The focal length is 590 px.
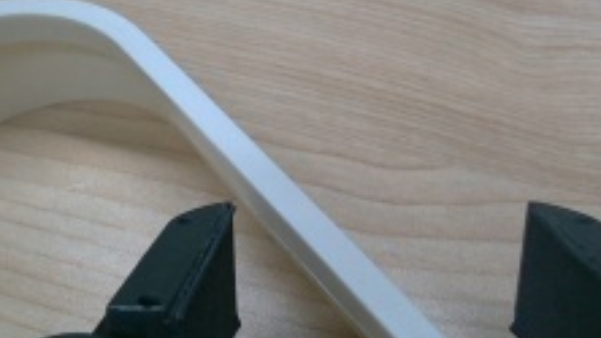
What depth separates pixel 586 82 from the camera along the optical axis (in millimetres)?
153

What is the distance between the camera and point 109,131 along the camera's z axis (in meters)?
0.157

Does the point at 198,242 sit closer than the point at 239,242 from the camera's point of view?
Yes

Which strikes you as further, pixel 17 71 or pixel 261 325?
pixel 17 71

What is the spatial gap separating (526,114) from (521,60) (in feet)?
0.064

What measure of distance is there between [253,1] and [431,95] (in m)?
0.065

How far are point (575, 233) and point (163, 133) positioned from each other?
0.106 metres

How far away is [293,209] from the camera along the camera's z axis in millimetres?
101

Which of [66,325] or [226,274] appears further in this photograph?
[66,325]

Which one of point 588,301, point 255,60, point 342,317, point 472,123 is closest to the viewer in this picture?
point 588,301

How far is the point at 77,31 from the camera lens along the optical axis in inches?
5.41

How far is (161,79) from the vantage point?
127 millimetres

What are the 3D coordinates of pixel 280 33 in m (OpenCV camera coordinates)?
(-0.006, -0.039, 0.174)

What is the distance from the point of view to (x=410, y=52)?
0.165 metres

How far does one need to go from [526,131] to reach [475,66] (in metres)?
0.025

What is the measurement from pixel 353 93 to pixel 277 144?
26 mm

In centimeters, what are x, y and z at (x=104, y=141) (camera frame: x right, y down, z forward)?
(-5.0, -0.7, 15.5)

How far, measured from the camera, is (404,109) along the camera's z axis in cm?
15.2

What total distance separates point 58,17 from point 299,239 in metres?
0.075

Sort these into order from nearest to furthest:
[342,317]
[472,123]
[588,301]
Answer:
[588,301] < [342,317] < [472,123]

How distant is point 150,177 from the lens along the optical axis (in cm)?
14.7

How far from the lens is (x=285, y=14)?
7.04 inches

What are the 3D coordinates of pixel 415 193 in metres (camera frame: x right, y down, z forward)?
(0.027, 0.006, 0.136)
